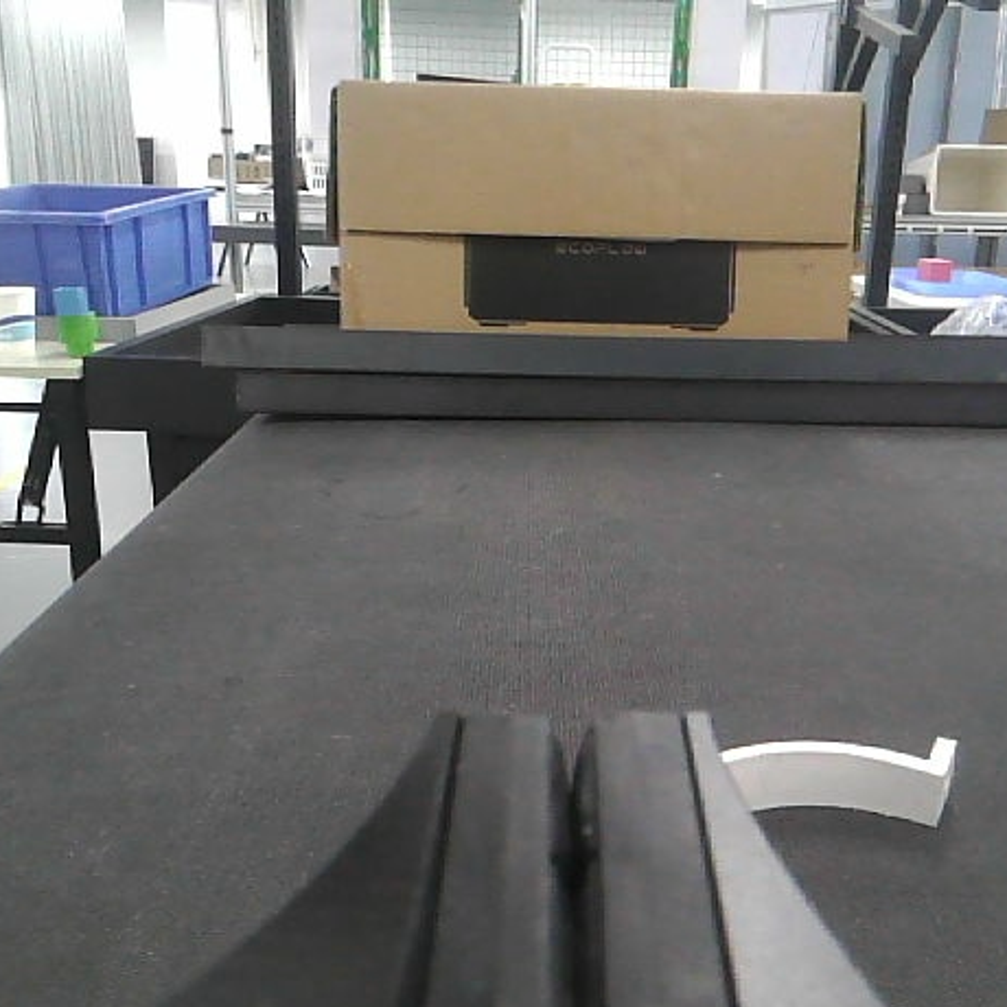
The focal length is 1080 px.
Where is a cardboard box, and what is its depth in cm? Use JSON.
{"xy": [598, 209], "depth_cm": 93.8}
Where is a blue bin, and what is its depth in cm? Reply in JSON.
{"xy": [40, 239], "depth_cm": 143.3}
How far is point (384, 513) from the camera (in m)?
0.728
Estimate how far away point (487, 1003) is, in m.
0.072
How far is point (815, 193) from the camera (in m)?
0.943
